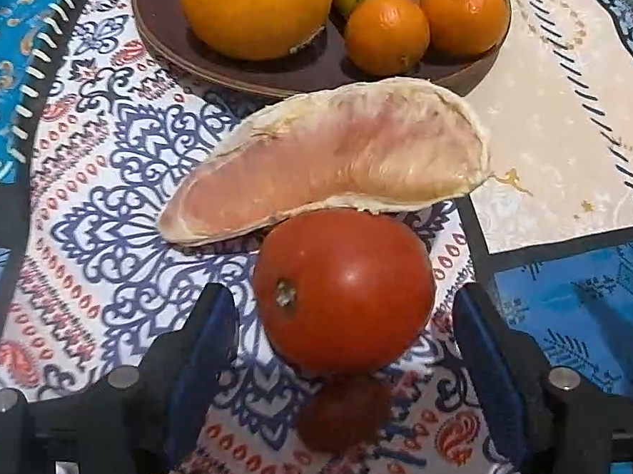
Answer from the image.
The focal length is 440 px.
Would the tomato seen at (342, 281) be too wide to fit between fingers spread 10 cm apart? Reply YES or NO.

NO

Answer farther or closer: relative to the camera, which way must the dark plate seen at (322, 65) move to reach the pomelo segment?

closer

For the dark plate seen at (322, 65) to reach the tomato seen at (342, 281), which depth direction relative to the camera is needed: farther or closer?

closer

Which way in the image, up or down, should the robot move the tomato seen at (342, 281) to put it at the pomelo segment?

up

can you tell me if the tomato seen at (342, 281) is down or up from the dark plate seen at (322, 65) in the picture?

down

